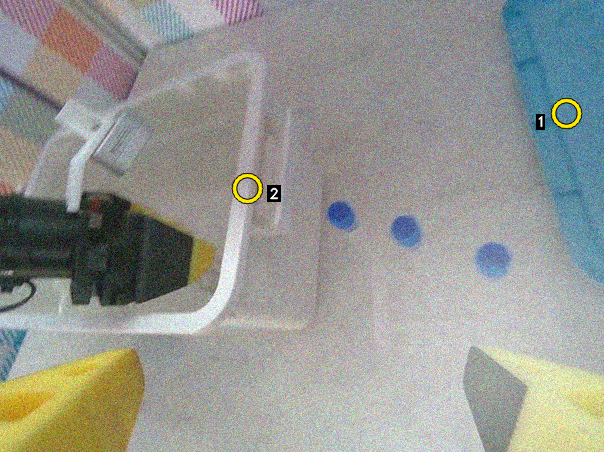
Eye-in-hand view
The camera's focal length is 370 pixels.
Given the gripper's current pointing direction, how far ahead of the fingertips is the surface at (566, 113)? 28 centimetres
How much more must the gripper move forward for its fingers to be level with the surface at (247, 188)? 17 centimetres
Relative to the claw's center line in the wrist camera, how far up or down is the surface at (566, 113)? up: 2 centimetres
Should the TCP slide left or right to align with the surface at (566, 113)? right
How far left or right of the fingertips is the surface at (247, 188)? left: 4 centimetres
